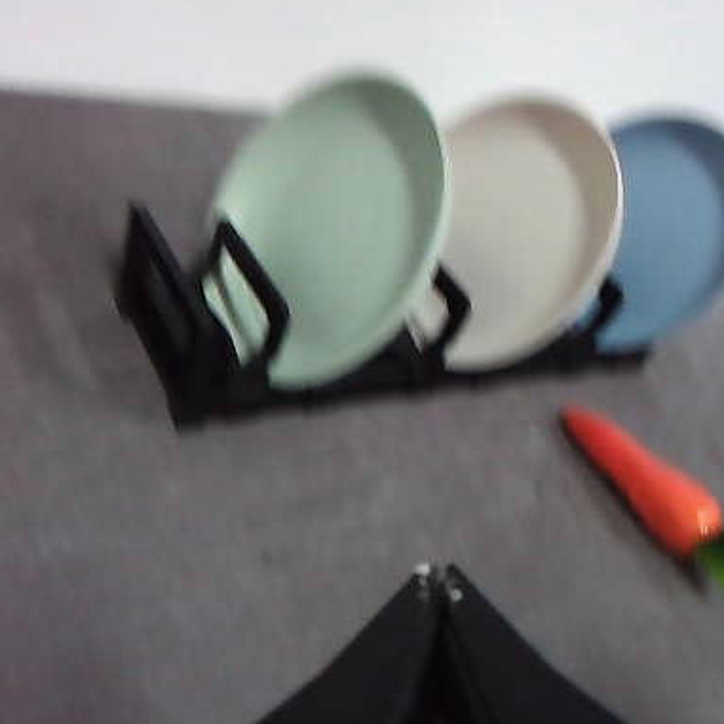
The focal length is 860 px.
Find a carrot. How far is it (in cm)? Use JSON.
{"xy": [675, 506], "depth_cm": 54.7}
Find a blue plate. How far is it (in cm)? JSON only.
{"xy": [686, 177], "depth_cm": 67.2}
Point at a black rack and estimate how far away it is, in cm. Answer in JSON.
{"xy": [206, 377], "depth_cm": 48.5}
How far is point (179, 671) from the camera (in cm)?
38.9
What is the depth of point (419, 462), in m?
0.55
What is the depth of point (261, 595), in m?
0.43
